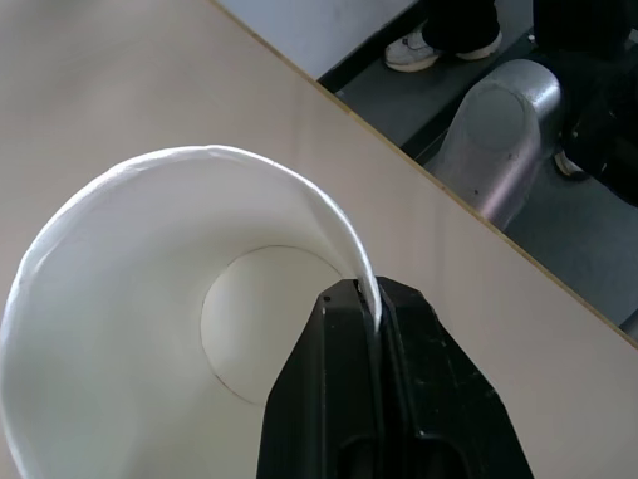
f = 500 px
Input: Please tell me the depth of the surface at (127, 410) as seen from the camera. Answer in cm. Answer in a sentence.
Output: The estimated depth of the surface at (127, 410) from the camera is 10.9 centimetres.
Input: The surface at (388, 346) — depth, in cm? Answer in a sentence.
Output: The estimated depth of the surface at (388, 346) from the camera is 7.1 centimetres.
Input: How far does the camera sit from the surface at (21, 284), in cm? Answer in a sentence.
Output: In this image, the depth of the surface at (21, 284) is roughly 8.4 centimetres.
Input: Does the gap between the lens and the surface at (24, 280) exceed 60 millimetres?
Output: Yep
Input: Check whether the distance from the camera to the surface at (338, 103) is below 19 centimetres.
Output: Nope
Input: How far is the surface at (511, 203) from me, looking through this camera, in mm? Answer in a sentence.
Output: From the lens, the surface at (511, 203) is about 465 millimetres away.
